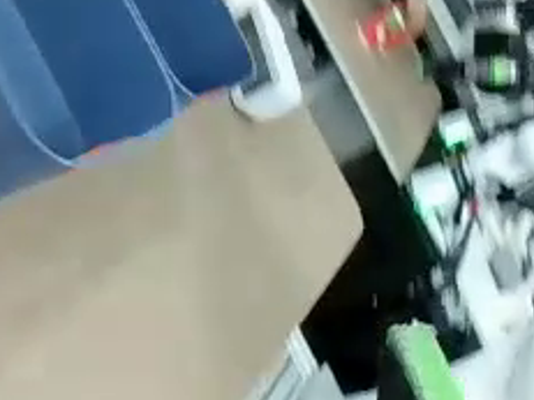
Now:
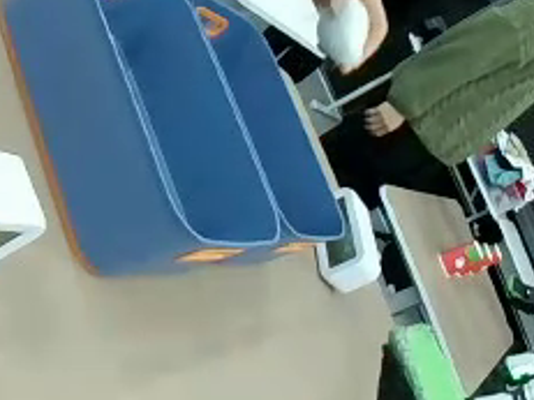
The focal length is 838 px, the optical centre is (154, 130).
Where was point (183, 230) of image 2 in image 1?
[46, 157]
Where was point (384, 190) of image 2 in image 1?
out of view
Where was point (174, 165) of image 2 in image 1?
[38, 31]
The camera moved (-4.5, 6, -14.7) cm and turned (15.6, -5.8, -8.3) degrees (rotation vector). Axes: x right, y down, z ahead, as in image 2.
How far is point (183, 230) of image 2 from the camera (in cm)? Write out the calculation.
In image 1: (46, 157)
Lens distortion: small
Without the rotation = (46, 157) rotated by (-15.6, 5.8, 8.3) degrees = (109, 381)
Disparity in y = 381 - 230 = 151 px
Pixels from centre = 381 - 130 = 251 px
Depth = (focal length · move down - pixels from centre · move ahead) / disparity = (838 · 6 - 251 · (-14.7)) / 151 = (5028 - (-3689.7)) / 151 = 8717.7 / 151 = 57.7 cm
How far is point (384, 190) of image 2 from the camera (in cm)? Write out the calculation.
In image 1: out of view, so can't triangulate
Depth by eye ≈ 219.7 cm
